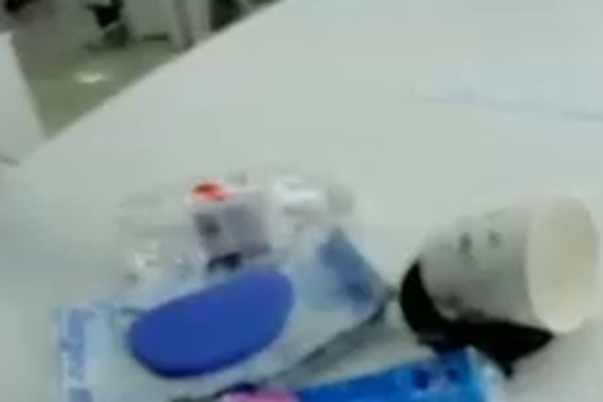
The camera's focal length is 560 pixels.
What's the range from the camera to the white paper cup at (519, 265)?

24.9cm

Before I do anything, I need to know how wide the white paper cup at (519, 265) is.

5.6cm

